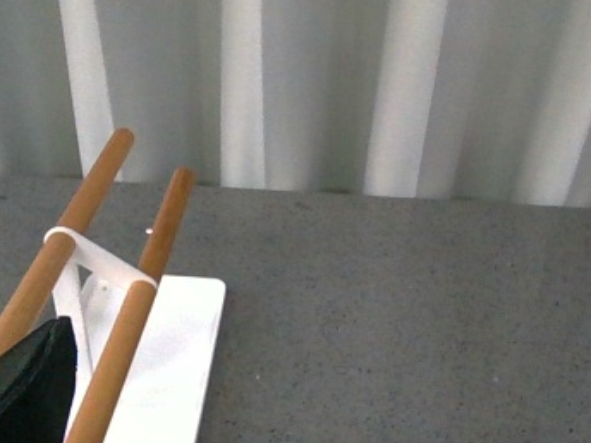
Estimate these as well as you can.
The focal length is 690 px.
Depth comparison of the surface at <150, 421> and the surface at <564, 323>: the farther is the surface at <564, 323>.
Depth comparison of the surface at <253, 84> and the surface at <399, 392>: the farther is the surface at <253, 84>.
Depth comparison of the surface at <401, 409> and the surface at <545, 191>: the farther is the surface at <545, 191>.
